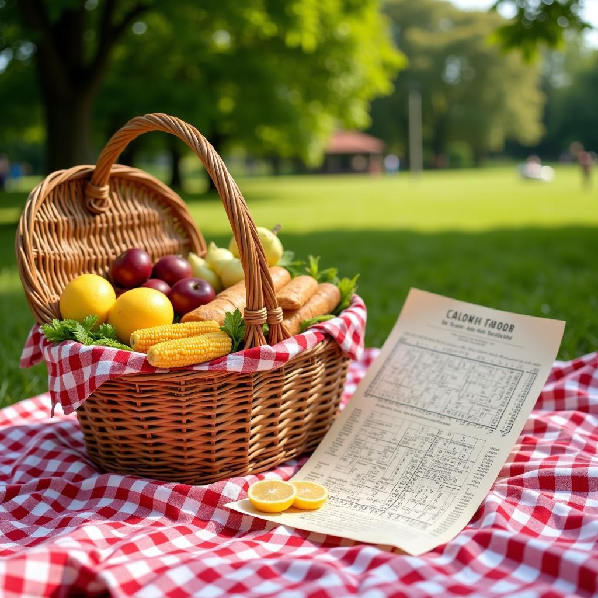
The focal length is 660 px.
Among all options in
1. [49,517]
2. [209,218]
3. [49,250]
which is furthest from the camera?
[209,218]

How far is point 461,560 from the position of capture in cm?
166

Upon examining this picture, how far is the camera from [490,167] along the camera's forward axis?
5422cm

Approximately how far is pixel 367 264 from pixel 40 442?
15.4 feet

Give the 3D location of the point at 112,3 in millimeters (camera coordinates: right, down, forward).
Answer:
(-2998, -4753, 10633)

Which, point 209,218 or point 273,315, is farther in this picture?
point 209,218

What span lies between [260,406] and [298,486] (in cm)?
27

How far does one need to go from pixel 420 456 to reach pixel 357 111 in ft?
59.7

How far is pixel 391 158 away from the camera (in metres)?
42.7

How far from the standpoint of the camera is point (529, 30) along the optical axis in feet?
22.9

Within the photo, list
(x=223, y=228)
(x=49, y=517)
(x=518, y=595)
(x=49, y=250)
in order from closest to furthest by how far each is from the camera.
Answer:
(x=518, y=595) < (x=49, y=517) < (x=49, y=250) < (x=223, y=228)

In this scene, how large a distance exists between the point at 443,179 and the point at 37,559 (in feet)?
114

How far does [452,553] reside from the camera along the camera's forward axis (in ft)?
5.57

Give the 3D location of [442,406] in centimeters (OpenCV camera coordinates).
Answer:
(51, 39, 238)

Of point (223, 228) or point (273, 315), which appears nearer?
point (273, 315)

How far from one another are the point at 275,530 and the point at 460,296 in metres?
3.51

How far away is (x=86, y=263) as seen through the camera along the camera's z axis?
2.58 m

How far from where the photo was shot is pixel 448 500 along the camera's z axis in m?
2.00

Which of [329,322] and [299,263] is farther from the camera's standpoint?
[299,263]

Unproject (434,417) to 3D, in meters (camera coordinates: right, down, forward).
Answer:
(0.48, 0.42, 2.34)

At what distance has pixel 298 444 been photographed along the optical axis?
92.9 inches

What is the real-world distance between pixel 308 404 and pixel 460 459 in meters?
0.54

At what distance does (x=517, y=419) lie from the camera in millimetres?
2260
